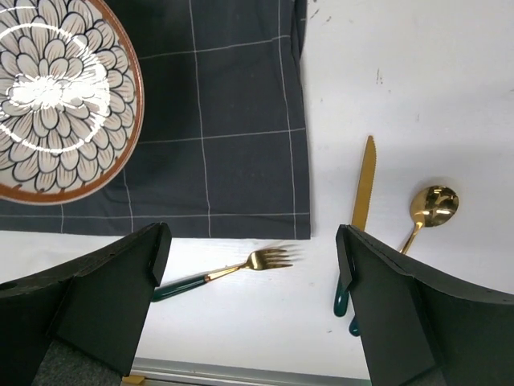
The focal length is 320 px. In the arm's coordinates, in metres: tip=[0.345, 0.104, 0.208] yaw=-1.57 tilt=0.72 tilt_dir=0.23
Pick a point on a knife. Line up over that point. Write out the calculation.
Knife: at (365, 188)
Going straight down, the gripper lands at: (293, 180)
Offset right in the image ≈ 0.072 m
Offset up in the image ≈ -0.007 m
Image right, in the arm's axes = (cos(yaw), sin(yaw)) = (cos(-1.57), sin(-1.57)) = (0.001, -1.000)
Image up, in the arm's axes = (-sin(yaw), cos(yaw)) = (1.000, 0.001)
Move = offset right × image right + offset up × image up = 0.072 × (0.001, -1.000) + (-0.007) × (1.000, 0.001) = (-0.007, -0.072) m
Goal = tip + move = (0.345, 0.104) + (-0.007, -0.072) = (0.338, 0.032) m
Length of the move = √((-0.007)² + (-0.072)²) = 0.072 m
Lined up to begin with (within 0.02 m)? 0.072 ≥ 0.02, so no
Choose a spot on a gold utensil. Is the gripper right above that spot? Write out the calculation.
Gold utensil: at (434, 205)
Going straight down, the gripper lands at: (293, 180)
Offset right in the image ≈ 0.134 m
Offset up in the image ≈ -0.018 m
Image right, in the arm's axes = (cos(yaw), sin(yaw)) = (cos(-1.57), sin(-1.57)) = (0.001, -1.000)
Image up, in the arm's axes = (-sin(yaw), cos(yaw)) = (1.000, 0.001)
Move = offset right × image right + offset up × image up = 0.134 × (0.001, -1.000) + (-0.018) × (1.000, 0.001) = (-0.018, -0.134) m
Goal = tip + move = (0.345, 0.104) + (-0.018, -0.134) = (0.327, -0.030) m
Length of the move = √((-0.018)² + (-0.134)²) = 0.135 m
Lined up (within 0.02 m)? 0.135 ≥ 0.02, so no
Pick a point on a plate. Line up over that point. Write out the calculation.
Plate: at (72, 84)
Going straight down, the gripper lands at: (293, 180)
Offset right in the image ≈ -0.199 m
Offset up in the image ≈ 0.091 m
Image right, in the arm's axes = (cos(yaw), sin(yaw)) = (cos(-1.57), sin(-1.57)) = (0.001, -1.000)
Image up, in the arm's axes = (-sin(yaw), cos(yaw)) = (1.000, 0.001)
Move = offset right × image right + offset up × image up = -0.199 × (0.001, -1.000) + 0.091 × (1.000, 0.001) = (0.091, 0.199) m
Goal = tip + move = (0.345, 0.104) + (0.091, 0.199) = (0.436, 0.303) m
Length of the move = √(0.091² + 0.199²) = 0.219 m
Lined up to begin with (within 0.02 m)? 0.219 ≥ 0.02, so no
